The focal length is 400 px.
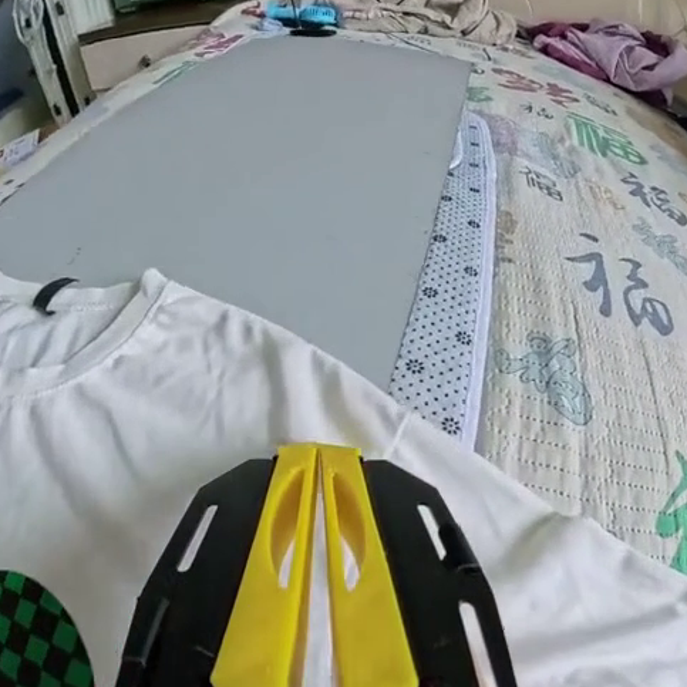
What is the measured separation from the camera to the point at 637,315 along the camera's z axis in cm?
37.2

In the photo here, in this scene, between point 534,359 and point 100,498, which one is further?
point 534,359

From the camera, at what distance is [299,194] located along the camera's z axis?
41.7cm

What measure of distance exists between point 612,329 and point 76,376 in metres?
0.476

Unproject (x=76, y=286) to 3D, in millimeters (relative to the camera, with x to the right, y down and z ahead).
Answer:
(-241, -66, 324)

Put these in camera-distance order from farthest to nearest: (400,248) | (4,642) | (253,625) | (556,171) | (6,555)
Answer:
(556,171)
(400,248)
(6,555)
(4,642)
(253,625)

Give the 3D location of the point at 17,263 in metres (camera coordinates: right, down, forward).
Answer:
(-0.340, -0.109, 0.348)

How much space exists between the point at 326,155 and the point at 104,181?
0.273 m

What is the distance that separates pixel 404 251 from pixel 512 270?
4.31 inches

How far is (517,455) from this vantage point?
26.2 cm

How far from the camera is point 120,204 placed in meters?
0.407

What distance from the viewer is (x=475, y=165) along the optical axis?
508 millimetres

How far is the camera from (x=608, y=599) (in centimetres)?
20.1

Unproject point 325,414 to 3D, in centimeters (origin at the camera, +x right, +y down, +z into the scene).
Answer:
(-1.2, 4.6, 26.0)

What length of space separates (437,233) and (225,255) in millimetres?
201

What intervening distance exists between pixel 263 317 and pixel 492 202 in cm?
31.4

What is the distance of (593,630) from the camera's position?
0.615 feet

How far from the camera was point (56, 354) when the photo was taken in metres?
0.278

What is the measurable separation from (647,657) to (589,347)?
0.260 meters

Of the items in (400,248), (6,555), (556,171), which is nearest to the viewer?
(6,555)

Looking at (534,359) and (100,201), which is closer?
(534,359)

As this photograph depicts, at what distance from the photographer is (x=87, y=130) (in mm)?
573
